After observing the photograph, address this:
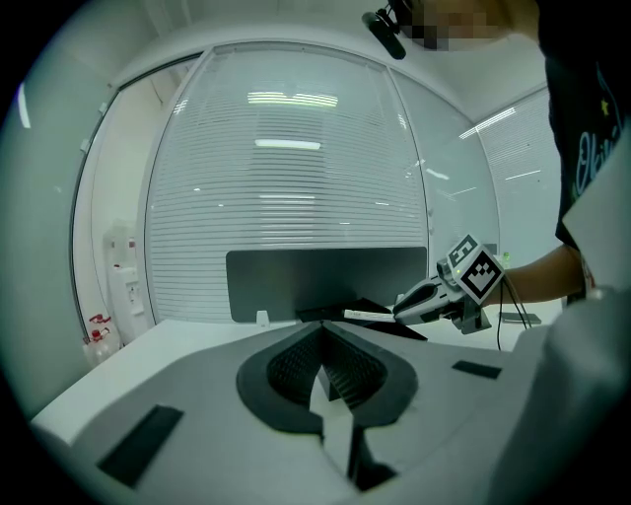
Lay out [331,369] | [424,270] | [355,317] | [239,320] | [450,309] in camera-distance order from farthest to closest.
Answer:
[424,270], [239,320], [355,317], [450,309], [331,369]

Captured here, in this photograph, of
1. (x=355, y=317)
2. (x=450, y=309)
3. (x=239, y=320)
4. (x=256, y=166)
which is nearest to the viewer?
(x=450, y=309)

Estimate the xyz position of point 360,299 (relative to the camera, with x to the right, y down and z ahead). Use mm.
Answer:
(150, 177, 500)

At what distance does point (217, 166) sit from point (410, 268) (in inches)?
33.89

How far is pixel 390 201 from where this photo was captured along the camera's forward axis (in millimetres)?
587

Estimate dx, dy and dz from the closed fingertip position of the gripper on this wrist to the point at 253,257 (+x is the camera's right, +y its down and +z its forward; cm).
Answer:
(-20.6, -2.7, 32.9)

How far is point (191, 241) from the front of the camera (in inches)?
16.67

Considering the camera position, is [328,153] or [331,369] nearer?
[331,369]

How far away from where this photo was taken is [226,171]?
448mm

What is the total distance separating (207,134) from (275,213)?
1.484 ft

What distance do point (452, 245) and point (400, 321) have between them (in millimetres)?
780

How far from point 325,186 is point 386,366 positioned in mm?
551

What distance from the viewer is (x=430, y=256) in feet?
2.077

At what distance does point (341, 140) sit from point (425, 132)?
64.0 centimetres

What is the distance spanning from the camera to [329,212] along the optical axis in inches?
20.79

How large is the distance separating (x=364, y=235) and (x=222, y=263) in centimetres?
51.9

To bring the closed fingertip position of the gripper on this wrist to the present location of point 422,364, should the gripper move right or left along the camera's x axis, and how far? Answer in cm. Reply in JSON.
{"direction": "right", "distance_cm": 3.8}

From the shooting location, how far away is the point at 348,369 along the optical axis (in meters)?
0.074

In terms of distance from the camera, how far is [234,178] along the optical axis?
45.5 cm

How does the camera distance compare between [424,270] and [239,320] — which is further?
[424,270]

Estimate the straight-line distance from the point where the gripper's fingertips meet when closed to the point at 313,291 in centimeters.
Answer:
38.2

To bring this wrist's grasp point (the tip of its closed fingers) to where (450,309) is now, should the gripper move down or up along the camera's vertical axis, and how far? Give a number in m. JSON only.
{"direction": "down", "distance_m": 0.042}

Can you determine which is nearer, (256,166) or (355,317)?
(355,317)

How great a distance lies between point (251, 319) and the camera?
440 millimetres

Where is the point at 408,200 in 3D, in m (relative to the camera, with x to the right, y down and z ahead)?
(0.420, -0.225, 0.610)

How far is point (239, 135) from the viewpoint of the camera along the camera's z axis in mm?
453

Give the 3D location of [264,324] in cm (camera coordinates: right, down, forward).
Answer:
(-17.3, 24.4, 44.1)
